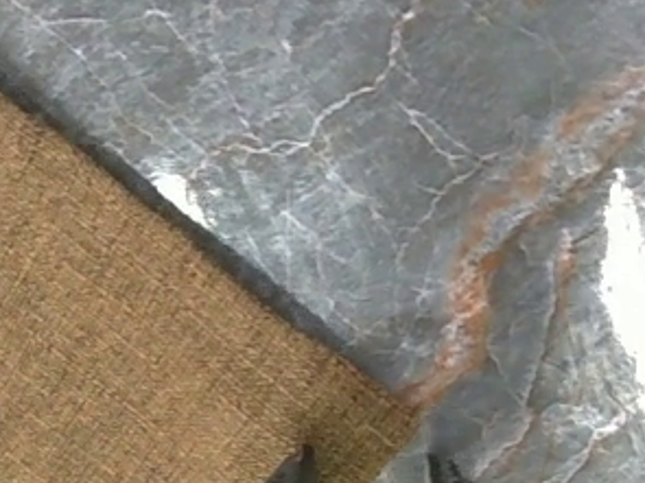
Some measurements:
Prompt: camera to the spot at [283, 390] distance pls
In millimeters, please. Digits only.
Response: 146

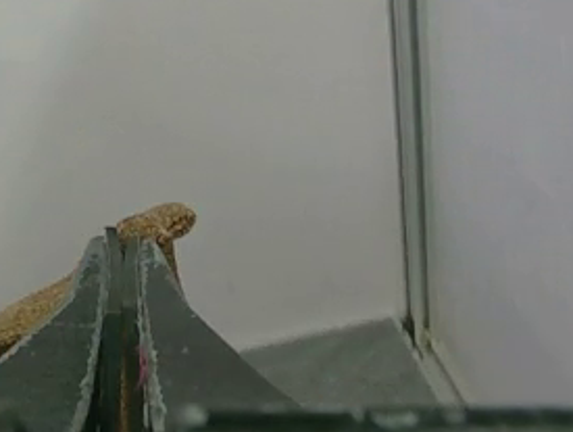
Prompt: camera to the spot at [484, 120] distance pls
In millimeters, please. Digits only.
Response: 748

